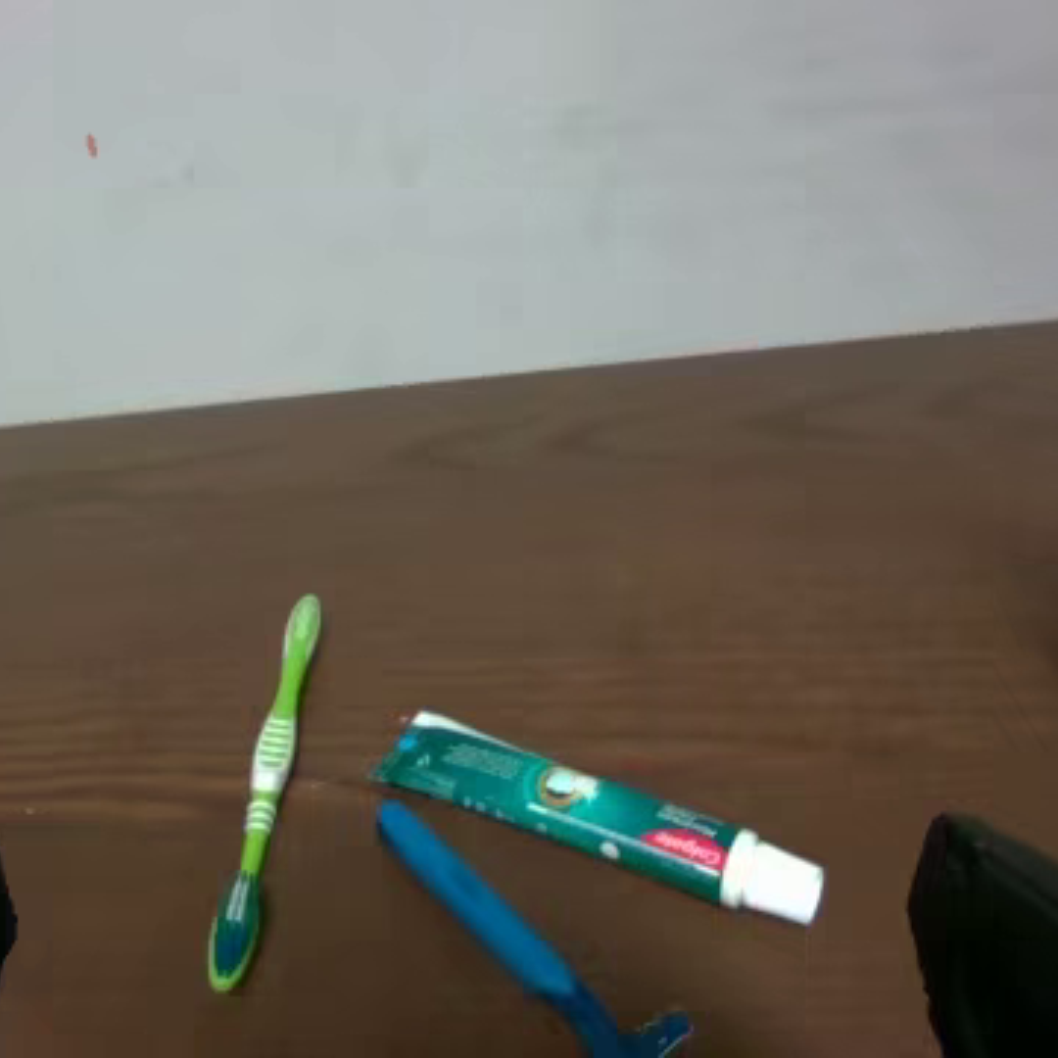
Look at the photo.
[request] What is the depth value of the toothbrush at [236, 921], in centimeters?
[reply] 27.4 centimeters.
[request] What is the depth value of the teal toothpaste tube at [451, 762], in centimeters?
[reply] 31.5 centimeters.
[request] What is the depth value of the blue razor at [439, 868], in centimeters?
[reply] 27.8 centimeters.
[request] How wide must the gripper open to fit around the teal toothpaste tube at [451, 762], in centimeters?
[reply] 2.2 centimeters.
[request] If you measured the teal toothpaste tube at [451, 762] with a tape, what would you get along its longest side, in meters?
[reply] 0.140 meters.
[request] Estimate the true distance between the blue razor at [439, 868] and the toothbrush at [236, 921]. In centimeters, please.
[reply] 6.0 centimeters.
